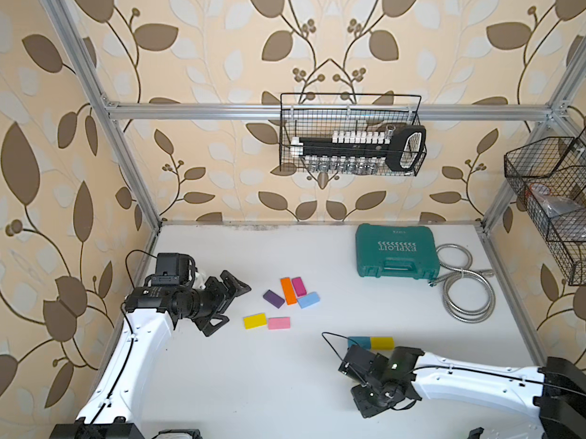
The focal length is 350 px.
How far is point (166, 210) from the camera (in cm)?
124.5
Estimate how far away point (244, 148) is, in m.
1.046
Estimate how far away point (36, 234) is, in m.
0.724
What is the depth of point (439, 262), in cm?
109.1
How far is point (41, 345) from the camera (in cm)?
74.0
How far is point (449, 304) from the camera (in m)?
0.996
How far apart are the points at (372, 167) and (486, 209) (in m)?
0.561
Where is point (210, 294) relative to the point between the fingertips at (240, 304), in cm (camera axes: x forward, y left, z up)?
-9.1, 4.5, 3.4
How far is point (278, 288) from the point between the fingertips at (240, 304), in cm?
25.9
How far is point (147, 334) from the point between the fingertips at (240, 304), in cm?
31.1
